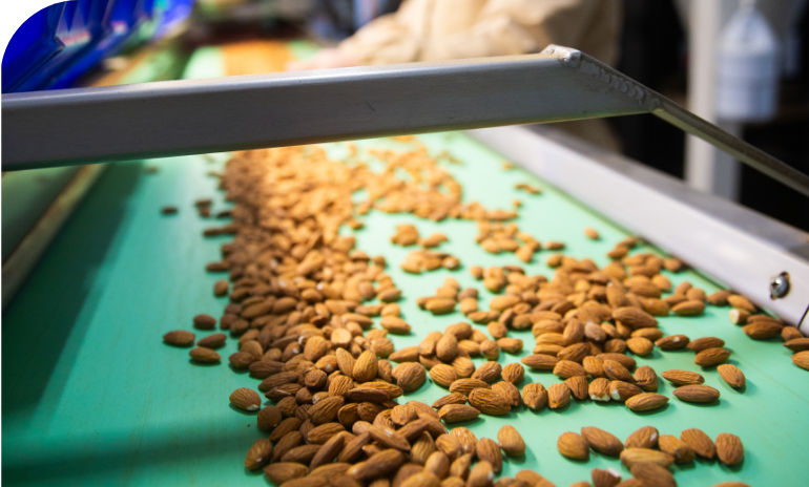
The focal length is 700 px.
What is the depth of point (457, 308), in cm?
40.1
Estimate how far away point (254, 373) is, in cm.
33.9
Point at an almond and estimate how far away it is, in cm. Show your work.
Position in the image: (377, 465)
Edge pixels: (348, 475), (403, 456)
Size in the image = sqrt((403 - 348)**2 + (475 - 456)**2) = 58 px
Real size ~ 2.3 cm
Distance = focal length * real size / size in the image = 700 * 2.3 / 58 = 27.8 cm
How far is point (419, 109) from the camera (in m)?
0.275
